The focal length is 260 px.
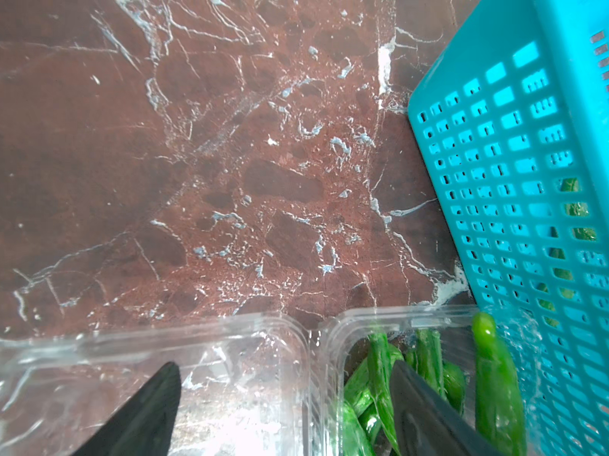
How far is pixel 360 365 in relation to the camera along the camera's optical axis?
16.9 cm

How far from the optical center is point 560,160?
0.363 feet

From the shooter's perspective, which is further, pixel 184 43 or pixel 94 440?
pixel 184 43

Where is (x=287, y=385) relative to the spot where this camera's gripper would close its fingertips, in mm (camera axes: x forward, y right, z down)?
(67, -3, 44)

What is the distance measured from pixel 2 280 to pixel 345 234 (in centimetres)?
19.0

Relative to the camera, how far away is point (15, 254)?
0.116m

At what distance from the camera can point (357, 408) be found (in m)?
0.153

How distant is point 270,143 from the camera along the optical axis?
6.42 inches

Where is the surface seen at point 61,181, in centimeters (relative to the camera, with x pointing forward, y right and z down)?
(12.4, -12.8, -2.3)

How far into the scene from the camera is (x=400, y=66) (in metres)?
0.199

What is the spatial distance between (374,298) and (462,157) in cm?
10.0

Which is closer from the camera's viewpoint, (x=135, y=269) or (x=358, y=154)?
(x=135, y=269)

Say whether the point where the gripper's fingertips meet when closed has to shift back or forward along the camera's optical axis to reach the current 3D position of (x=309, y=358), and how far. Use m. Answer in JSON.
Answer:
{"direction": "forward", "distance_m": 0.073}

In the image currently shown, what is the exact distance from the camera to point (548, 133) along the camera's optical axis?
0.363 feet

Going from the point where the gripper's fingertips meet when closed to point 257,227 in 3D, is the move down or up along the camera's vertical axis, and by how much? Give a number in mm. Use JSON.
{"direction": "up", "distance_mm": 50}

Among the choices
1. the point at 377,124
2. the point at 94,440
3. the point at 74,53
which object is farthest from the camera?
the point at 377,124

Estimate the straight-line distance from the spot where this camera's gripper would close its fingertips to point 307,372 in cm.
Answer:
8.2

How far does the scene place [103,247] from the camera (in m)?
0.130

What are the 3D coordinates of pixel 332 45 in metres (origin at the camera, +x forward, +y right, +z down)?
(0.180, 0.019, -0.119)

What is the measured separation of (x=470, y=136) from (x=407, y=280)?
0.317ft

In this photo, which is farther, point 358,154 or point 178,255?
point 358,154

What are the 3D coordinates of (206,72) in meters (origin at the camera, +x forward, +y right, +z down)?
(0.151, -0.060, -0.089)

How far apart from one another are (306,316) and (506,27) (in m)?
0.162

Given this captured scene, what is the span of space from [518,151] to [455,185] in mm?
50

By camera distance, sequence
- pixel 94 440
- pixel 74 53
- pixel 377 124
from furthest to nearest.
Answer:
pixel 377 124
pixel 74 53
pixel 94 440

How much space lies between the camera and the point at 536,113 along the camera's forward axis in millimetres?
112

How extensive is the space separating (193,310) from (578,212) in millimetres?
186
